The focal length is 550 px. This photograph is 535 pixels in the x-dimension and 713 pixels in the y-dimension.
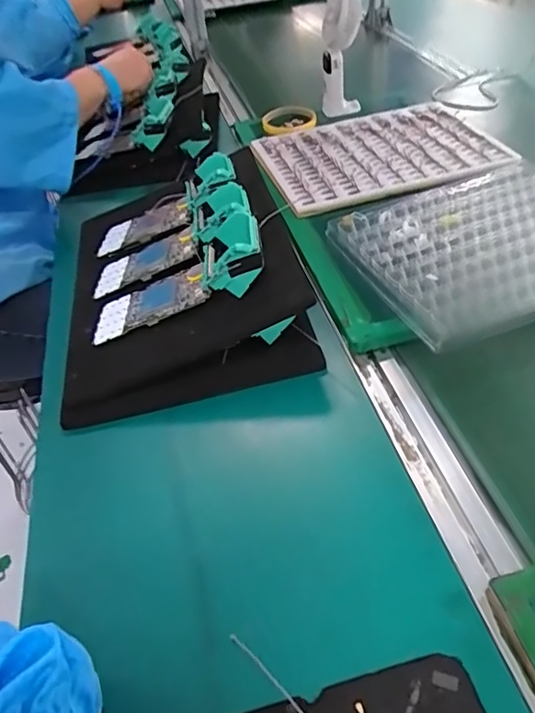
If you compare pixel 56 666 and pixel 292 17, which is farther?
pixel 292 17

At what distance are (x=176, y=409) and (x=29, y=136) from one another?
580 millimetres

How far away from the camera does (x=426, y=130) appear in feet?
2.839

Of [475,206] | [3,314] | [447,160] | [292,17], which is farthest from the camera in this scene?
[292,17]

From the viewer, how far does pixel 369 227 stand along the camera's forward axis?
25.67 inches

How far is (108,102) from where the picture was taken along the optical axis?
3.109ft

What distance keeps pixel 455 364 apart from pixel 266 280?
18.9 cm

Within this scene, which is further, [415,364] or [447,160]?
[447,160]

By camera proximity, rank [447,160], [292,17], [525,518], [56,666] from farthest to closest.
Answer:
[292,17] > [447,160] > [525,518] > [56,666]

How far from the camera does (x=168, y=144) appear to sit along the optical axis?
3.122 ft

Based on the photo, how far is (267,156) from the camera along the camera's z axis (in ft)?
2.857

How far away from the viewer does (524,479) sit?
0.482 m

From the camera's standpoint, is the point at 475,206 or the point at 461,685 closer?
the point at 461,685

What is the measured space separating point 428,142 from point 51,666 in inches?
32.19

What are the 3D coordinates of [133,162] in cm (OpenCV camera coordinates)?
(-22.9, -33.3, 94.3)

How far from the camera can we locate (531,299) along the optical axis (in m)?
0.532

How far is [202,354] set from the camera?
1.672 feet

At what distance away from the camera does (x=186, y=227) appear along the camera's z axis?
630 millimetres

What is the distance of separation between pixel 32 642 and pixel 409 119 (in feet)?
2.921

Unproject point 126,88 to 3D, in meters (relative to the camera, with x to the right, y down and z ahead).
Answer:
(-0.289, -0.549, 1.129)

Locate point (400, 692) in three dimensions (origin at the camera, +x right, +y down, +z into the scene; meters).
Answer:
(0.076, 0.192, 0.315)

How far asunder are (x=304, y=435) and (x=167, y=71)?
850mm

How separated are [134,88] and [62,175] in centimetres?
39.6
